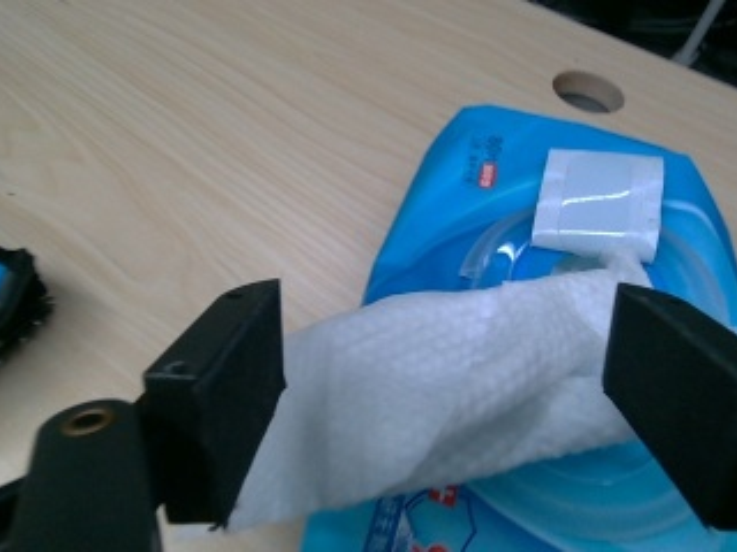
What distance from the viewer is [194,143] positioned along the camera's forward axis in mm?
281

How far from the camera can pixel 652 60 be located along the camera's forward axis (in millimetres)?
362

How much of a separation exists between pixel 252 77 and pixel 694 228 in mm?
267

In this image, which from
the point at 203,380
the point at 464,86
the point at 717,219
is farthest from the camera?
the point at 464,86

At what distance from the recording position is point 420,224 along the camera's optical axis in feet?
0.591

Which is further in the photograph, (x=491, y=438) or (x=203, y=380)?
(x=491, y=438)

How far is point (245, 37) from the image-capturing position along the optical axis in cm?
34.9

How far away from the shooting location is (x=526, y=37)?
1.218 feet

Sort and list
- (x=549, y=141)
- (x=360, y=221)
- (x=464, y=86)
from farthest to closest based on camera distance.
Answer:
(x=464, y=86), (x=360, y=221), (x=549, y=141)

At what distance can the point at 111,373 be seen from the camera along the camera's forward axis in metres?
0.199

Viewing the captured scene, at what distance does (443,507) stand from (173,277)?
16.1 centimetres

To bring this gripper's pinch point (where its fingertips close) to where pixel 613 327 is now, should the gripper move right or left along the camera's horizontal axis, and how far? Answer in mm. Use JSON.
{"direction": "right", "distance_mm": 32}

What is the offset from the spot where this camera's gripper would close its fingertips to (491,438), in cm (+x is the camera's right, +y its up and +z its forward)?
(1.5, -3.3, 0.9)

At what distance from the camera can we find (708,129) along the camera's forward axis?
0.313 m

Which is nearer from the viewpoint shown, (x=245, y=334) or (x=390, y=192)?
(x=245, y=334)

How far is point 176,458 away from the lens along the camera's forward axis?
0.223 ft

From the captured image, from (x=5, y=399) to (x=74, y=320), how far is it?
0.120ft

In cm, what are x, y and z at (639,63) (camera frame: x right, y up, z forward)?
(20.1, 15.9, 35.9)

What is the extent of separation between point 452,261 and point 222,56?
25.0 centimetres

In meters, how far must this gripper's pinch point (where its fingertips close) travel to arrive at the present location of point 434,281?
0.055

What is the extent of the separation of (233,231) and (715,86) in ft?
1.154

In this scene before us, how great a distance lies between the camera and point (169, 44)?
339 mm

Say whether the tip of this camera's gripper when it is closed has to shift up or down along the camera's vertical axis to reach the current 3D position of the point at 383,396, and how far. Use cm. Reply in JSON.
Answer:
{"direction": "down", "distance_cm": 2.3}

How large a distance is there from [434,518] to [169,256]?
172 millimetres

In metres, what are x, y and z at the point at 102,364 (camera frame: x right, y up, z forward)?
(-0.104, -0.035, 0.201)

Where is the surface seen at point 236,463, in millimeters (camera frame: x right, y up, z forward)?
(-20, -28, 75)

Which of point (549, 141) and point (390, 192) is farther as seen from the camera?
point (390, 192)
